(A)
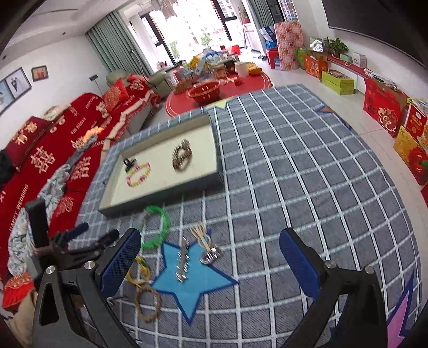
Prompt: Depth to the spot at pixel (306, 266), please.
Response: Around 65 mm.

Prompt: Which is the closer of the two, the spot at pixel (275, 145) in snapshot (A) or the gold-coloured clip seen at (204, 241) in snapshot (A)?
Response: The gold-coloured clip seen at (204, 241) in snapshot (A), by the look of it.

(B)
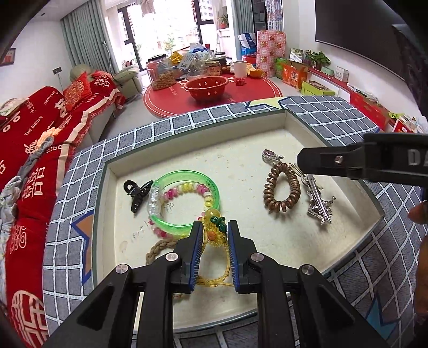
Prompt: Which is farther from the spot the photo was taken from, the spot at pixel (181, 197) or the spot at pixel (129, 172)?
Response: Probably the spot at pixel (129, 172).

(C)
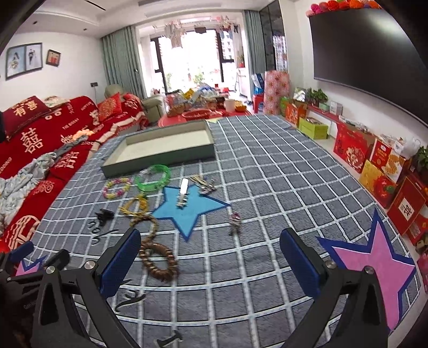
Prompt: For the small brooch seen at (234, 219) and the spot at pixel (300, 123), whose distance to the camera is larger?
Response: The spot at pixel (300, 123) is further.

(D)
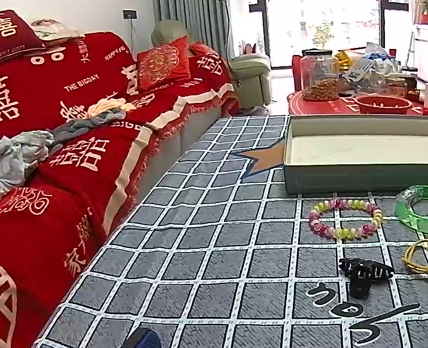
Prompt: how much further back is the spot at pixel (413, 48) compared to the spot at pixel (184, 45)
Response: Just about 1576 mm.

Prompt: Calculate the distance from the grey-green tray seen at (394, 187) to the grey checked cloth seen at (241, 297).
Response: Around 220 mm, point to point.

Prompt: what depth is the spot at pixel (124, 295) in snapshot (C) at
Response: About 143 mm from the camera.

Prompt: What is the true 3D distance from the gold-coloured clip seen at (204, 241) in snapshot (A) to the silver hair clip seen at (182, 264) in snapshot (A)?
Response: approx 46 mm

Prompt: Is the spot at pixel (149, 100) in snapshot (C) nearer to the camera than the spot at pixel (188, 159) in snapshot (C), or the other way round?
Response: The spot at pixel (188, 159) in snapshot (C) sits closer.

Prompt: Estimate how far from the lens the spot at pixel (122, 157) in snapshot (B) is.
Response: Around 202 mm.

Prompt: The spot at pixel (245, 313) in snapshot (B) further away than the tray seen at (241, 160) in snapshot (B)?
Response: No

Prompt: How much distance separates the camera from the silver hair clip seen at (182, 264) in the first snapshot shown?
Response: Somewhere near 205 mm.

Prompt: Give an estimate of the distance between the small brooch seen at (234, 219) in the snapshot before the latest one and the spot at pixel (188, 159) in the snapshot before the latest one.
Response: I get 194 mm.

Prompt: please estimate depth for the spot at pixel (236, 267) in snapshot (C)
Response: Somewhere near 169 mm.

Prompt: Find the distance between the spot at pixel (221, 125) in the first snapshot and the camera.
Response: Maybe 381 mm.

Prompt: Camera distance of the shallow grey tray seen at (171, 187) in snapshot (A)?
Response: Roughly 262 mm from the viewpoint.

